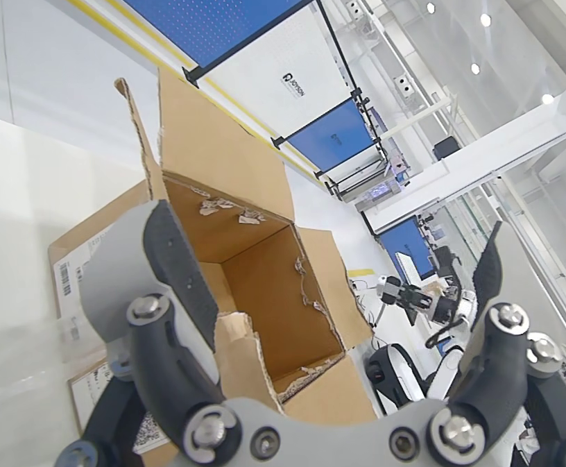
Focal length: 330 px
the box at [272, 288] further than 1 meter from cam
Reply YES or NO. NO
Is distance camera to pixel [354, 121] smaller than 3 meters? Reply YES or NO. NO
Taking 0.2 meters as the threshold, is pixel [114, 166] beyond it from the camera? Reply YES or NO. YES
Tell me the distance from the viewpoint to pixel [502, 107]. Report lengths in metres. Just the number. 5.87
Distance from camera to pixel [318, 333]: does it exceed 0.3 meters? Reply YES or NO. YES
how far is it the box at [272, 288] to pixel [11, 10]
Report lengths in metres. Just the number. 1.60
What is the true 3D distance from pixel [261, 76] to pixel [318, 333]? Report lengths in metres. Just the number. 2.71
